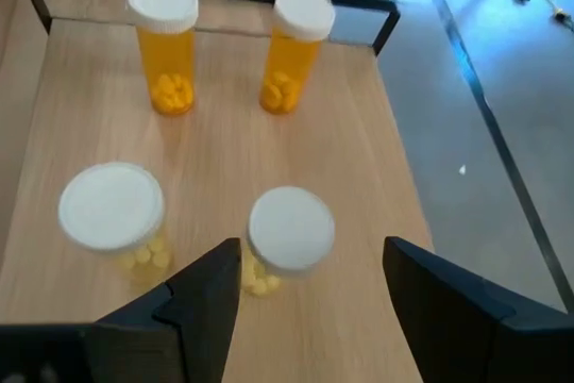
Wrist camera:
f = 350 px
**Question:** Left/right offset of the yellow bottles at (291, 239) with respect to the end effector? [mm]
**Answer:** Left: 9 mm

